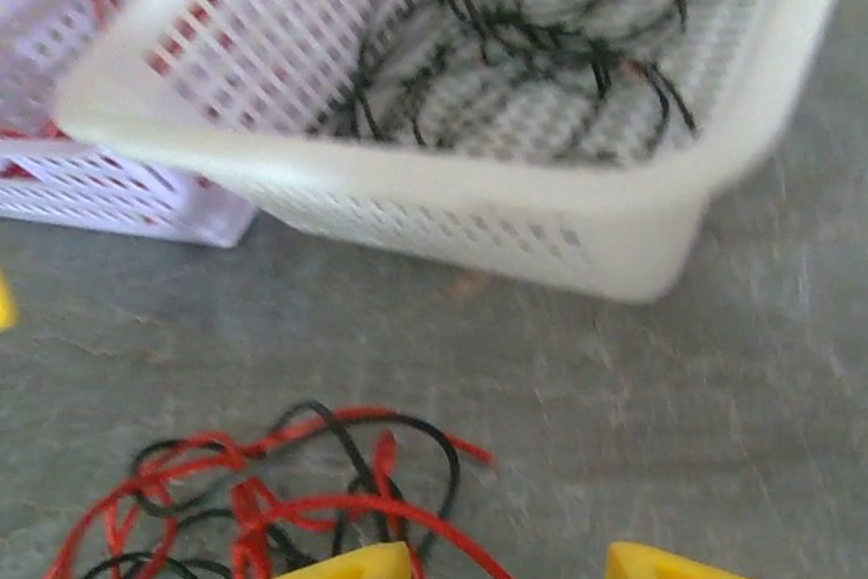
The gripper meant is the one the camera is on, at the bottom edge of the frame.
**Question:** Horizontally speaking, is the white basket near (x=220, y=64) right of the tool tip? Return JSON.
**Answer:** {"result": false}

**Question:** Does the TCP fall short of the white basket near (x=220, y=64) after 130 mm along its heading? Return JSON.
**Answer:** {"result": true}

